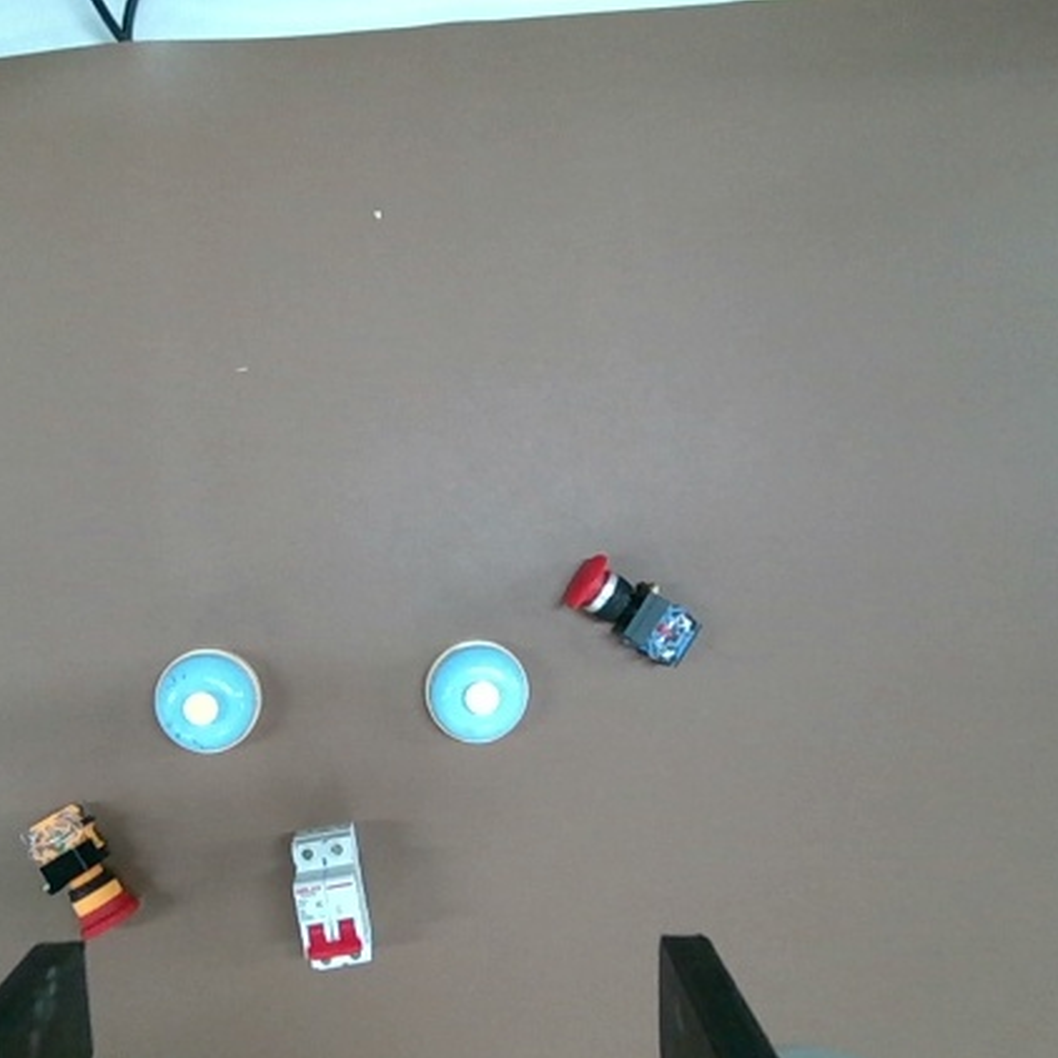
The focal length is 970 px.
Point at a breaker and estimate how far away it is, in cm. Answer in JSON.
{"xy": [327, 896], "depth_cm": 54.9}
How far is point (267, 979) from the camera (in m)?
0.61
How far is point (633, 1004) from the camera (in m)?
0.63
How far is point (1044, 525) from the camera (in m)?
0.63
